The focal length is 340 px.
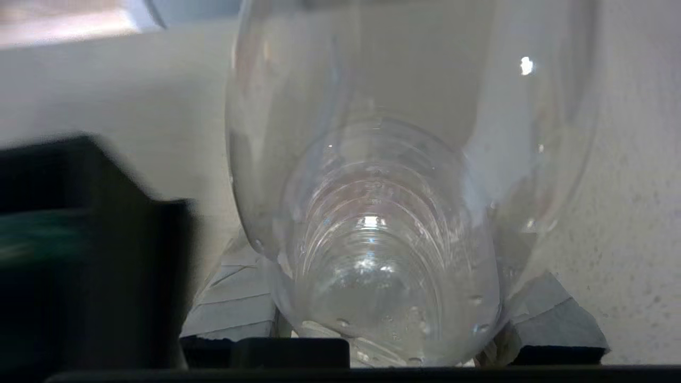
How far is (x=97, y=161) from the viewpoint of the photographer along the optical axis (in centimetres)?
17.5

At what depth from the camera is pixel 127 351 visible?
6.64 inches

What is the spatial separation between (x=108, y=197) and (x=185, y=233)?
6.2 centimetres

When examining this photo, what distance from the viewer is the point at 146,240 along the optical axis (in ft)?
0.69

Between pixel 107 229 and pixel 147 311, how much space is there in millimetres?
55

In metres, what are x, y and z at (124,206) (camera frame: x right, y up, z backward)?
(-0.124, -0.008, -0.192)

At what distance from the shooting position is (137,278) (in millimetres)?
191

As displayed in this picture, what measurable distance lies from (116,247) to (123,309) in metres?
0.03

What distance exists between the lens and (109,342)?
15.7cm

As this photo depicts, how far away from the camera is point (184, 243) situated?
229 millimetres

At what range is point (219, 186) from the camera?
0.25 metres

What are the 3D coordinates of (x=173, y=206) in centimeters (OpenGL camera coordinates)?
(-11.9, -0.9, -23.9)

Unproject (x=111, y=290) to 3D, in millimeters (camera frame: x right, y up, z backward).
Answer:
(-113, -47, -165)

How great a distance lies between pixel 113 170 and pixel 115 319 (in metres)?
0.08

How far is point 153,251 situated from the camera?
0.21m

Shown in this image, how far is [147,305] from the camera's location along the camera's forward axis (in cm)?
19.5
